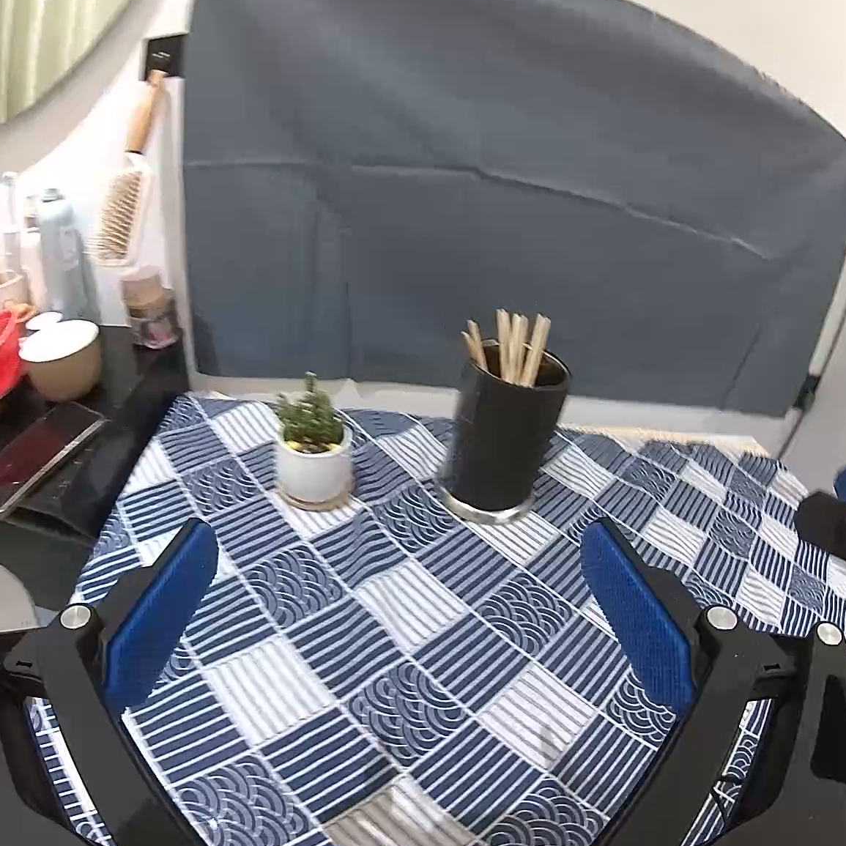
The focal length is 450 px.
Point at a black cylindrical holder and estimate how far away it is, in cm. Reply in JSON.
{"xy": [506, 423], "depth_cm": 39.7}
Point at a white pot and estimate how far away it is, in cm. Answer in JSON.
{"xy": [310, 479], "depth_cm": 41.7}
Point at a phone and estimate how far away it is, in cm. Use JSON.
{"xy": [50, 439], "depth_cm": 36.2}
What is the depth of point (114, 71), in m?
0.39
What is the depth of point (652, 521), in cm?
47.0
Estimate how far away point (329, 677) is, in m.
0.29
